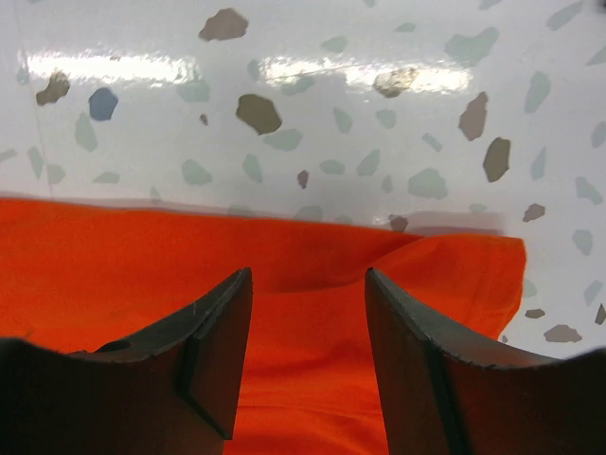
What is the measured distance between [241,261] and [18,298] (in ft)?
0.39

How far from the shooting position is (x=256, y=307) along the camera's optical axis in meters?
0.19

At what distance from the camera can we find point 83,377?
45 millimetres

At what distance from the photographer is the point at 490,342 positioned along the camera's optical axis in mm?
76

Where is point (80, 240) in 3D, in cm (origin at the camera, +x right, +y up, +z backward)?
(-11.1, -0.3, -17.8)

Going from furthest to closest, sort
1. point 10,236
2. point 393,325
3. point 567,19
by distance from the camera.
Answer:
point 10,236 → point 567,19 → point 393,325

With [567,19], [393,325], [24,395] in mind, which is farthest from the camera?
[567,19]

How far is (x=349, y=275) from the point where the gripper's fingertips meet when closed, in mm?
45

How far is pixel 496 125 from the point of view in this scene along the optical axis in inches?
6.64

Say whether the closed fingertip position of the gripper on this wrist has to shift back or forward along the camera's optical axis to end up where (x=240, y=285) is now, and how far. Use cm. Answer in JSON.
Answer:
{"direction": "back", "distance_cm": 2.7}

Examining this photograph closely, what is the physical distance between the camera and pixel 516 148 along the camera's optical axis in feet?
0.56

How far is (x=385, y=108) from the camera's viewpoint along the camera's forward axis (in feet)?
0.55

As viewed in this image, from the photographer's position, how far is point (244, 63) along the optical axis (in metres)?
0.16

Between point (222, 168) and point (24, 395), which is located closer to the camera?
point (24, 395)

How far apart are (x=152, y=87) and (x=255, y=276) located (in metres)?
0.10

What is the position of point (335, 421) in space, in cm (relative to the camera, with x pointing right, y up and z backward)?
(1.5, -11.0, -21.7)

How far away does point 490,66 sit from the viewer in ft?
0.53

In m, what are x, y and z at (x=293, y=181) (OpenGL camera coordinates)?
(-0.008, 0.025, -0.178)

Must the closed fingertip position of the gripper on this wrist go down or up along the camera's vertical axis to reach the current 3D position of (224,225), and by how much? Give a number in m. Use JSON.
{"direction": "up", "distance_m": 0.022}

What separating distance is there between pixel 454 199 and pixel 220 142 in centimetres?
11.5

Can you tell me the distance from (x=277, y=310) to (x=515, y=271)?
11.7cm

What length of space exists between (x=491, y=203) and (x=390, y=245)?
53mm

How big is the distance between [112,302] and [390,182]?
15.1 centimetres

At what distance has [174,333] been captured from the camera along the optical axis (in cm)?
8.2

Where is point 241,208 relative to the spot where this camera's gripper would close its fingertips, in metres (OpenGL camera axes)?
(-0.032, 0.030, -0.033)

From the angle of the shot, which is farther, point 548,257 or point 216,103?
point 548,257

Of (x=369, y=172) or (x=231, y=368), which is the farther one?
(x=369, y=172)
